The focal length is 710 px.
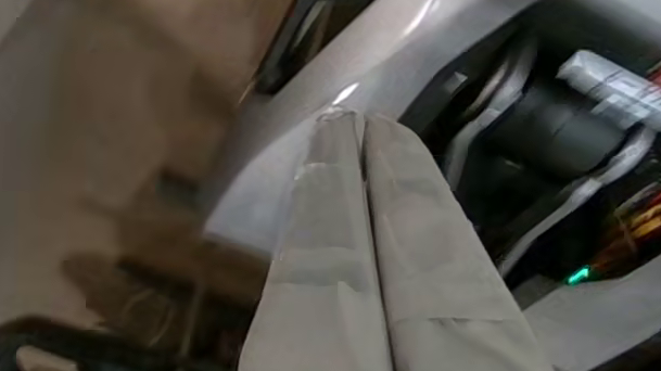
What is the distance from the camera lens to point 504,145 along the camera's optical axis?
2.465 ft

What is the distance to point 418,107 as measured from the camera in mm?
679

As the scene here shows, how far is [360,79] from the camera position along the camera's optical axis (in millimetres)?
636

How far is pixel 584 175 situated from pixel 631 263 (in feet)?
0.383

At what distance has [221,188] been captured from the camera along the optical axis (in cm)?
80.1

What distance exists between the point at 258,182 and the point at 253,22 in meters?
0.283

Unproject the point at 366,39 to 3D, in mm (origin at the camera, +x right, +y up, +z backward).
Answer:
(30, 126, -612)

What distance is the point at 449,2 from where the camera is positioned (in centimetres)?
57.7

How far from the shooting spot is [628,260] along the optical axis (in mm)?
790

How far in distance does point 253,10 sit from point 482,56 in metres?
0.377

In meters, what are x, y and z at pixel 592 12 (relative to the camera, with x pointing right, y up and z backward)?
(0.209, 0.139, -0.573)

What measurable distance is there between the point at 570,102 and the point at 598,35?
124 mm

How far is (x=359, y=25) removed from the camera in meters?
0.609

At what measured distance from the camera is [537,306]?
835 millimetres

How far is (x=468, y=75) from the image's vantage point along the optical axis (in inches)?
26.79

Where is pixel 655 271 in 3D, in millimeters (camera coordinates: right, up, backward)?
(349, -93, -780)
